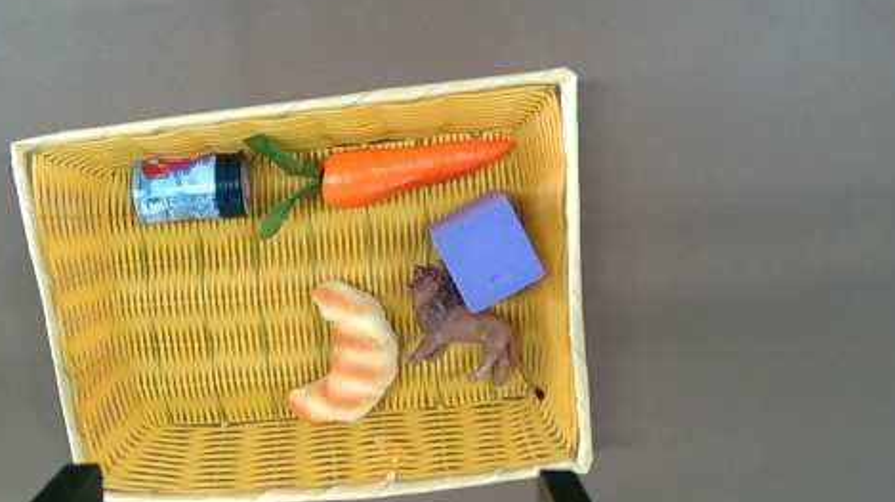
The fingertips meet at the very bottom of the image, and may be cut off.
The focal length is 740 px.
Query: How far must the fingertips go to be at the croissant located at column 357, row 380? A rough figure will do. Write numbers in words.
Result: sixteen inches
